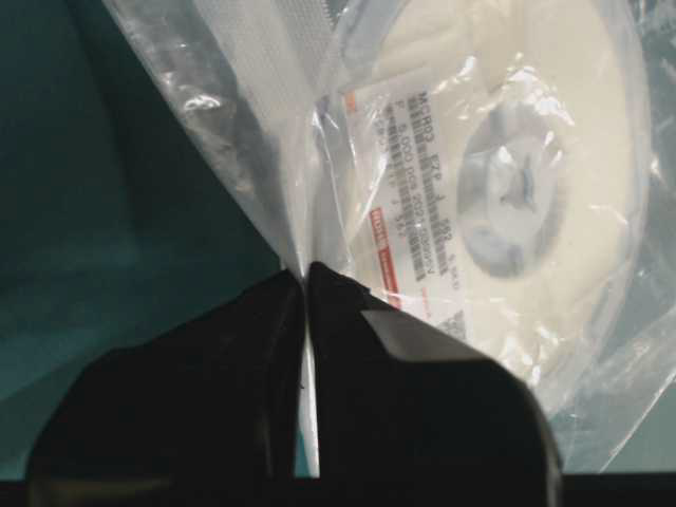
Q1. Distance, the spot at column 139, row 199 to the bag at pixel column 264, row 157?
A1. That's roughly 3.9 cm.

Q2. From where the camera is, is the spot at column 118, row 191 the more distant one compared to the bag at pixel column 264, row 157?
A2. no

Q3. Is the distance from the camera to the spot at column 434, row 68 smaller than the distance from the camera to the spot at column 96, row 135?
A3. no

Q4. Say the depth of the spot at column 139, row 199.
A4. The depth is 13.5 cm.

